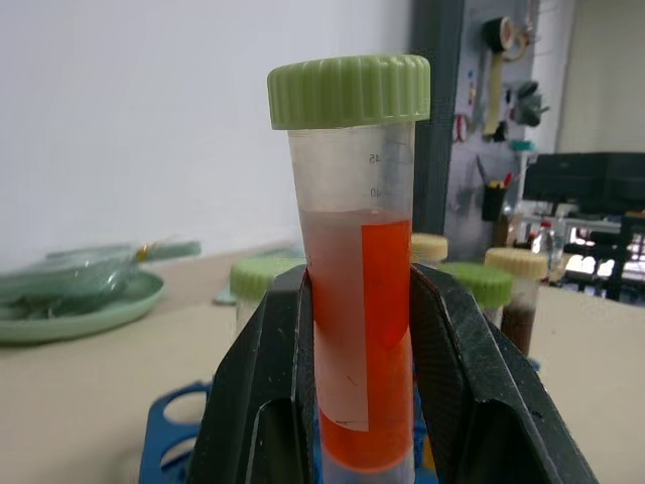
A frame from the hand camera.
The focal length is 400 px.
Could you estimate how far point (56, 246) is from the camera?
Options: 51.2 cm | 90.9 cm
51.2 cm
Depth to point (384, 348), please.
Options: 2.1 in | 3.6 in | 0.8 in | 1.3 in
3.6 in
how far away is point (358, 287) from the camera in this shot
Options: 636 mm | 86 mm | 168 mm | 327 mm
86 mm
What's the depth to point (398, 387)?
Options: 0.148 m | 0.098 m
0.098 m
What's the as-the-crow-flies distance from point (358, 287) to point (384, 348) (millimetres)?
17 mm
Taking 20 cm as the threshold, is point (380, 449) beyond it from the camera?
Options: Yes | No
No
